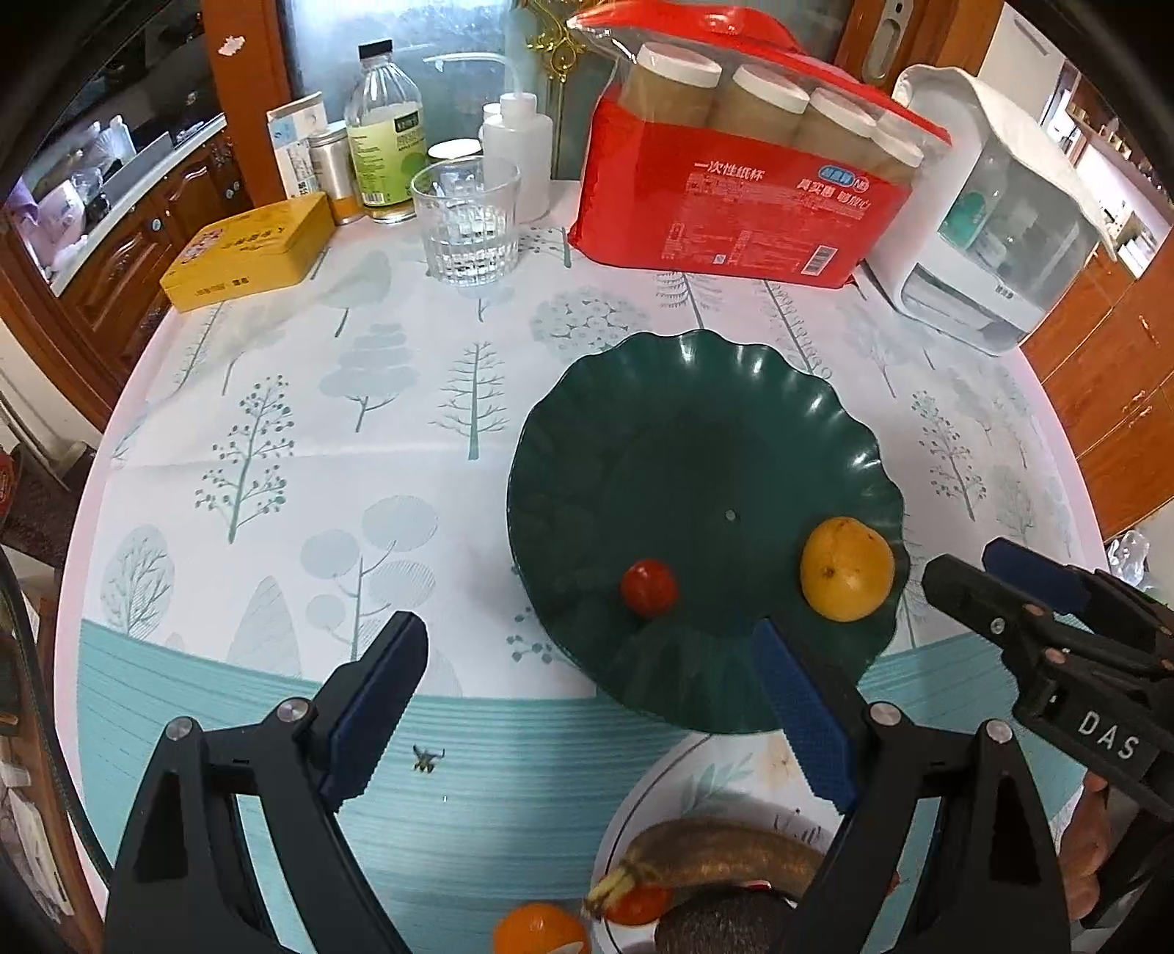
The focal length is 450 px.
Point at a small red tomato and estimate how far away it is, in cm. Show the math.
Pixel: (648, 585)
Edge pixels: (629, 568), (669, 608)
Size in the image = √((669 − 629)² + (608 − 568)²) = 57 px
True size ≈ 2.8 cm
Depth = focal length × true size / size in the image = 450 × 2.8 / 57 = 22.1 cm
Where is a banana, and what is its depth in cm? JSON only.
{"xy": [727, 856], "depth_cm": 14.6}
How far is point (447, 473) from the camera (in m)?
0.251
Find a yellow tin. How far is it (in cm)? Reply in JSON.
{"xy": [250, 250], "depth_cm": 27.4}
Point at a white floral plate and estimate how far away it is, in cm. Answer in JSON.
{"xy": [661, 778], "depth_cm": 19.1}
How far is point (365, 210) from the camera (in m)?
0.355
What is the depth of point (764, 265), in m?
0.341
